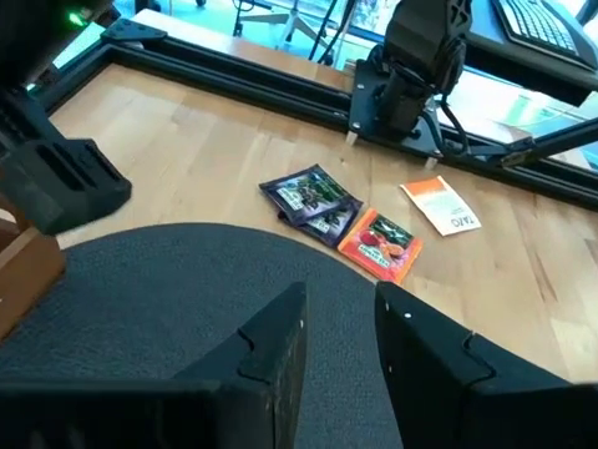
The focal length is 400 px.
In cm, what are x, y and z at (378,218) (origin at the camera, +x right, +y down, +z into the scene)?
(8.1, -0.6, 41.3)

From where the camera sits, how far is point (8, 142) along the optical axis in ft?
0.550

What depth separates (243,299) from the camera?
31.3 centimetres

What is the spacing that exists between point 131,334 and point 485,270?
1.100ft

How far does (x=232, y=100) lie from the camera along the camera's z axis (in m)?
0.505

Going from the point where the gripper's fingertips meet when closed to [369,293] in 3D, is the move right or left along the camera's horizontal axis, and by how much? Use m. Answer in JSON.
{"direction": "right", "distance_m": 0.048}

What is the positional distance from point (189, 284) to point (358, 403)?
0.151 meters

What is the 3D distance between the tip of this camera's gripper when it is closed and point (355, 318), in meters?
0.227

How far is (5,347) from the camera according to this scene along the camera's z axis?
9.86 inches

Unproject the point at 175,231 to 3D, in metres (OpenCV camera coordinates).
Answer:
(-0.105, 0.006, 0.344)

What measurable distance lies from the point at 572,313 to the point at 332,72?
1.446 feet

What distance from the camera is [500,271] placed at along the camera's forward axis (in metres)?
0.413

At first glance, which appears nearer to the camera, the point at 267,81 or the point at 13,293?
the point at 13,293

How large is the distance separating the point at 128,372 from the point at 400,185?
0.341m

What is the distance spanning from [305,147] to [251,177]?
0.092 meters

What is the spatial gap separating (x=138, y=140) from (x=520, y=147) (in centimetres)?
44.9

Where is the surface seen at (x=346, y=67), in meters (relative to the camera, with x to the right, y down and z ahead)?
(0.074, -0.240, 0.618)

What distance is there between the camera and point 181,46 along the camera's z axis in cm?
52.4

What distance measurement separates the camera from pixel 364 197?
44.0cm

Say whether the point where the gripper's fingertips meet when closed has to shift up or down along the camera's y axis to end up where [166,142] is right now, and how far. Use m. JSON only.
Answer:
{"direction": "up", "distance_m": 0.105}

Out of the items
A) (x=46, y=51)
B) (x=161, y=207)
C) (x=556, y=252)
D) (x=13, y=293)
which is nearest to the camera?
(x=46, y=51)

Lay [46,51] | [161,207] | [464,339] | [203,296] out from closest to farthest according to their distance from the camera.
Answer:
[464,339]
[46,51]
[203,296]
[161,207]

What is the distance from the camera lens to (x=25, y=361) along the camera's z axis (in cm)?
24.8

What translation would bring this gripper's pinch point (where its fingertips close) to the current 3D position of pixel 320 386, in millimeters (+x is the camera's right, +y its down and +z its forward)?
(3, 93, 173)

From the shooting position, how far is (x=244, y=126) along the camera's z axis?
1.557ft

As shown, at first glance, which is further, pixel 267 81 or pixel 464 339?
pixel 267 81
